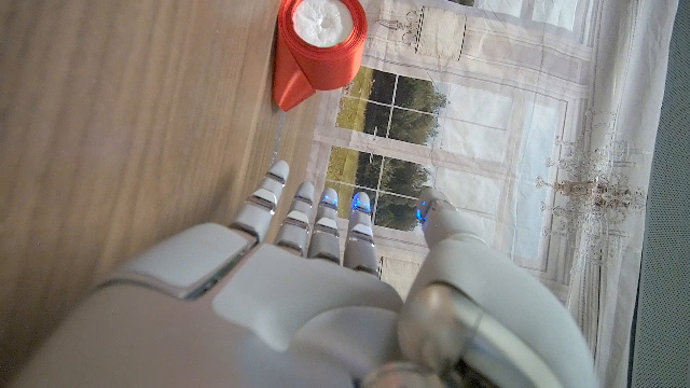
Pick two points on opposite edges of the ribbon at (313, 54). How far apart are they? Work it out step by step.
Actual span ≈ 8.2 cm
Edges: (276, 52), (360, 58)
Span in pixels = sqrt((360 - 276)^2 + (58 - 52)^2) = 84 px
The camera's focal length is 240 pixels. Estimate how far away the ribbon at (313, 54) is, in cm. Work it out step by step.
Depth = focal length * actual span / span in pixels = 240 * 8.2 / 84 = 23.4 cm
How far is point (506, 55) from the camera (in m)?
0.59
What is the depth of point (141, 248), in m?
0.12
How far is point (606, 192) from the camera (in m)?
0.60
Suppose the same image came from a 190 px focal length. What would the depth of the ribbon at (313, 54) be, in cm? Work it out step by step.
Depth = focal length * actual span / span in pixels = 190 * 8.2 / 84 = 18.5 cm
